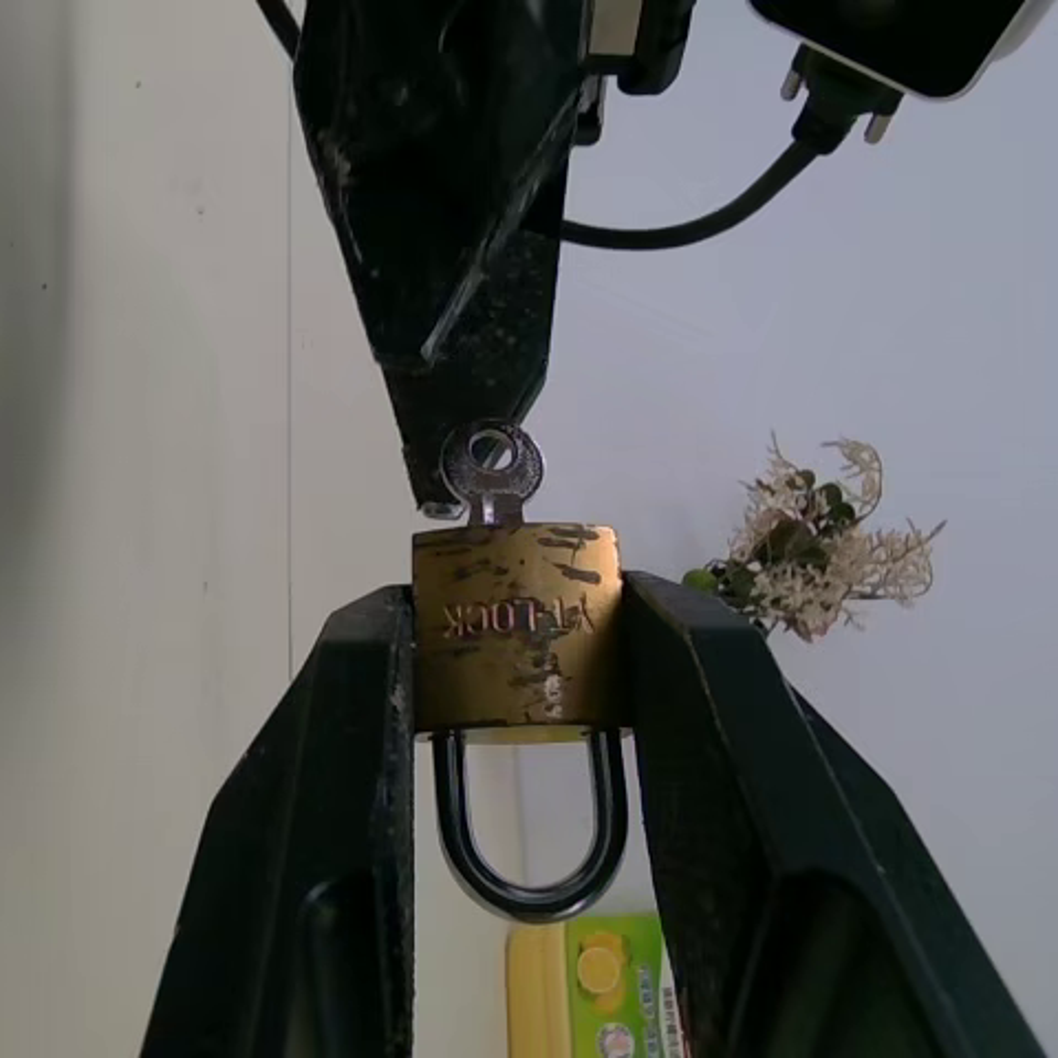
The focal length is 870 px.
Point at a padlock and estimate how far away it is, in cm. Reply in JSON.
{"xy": [516, 596], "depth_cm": 9.5}
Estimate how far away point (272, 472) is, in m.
0.321
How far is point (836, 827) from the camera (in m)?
0.062
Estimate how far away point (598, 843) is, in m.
0.099
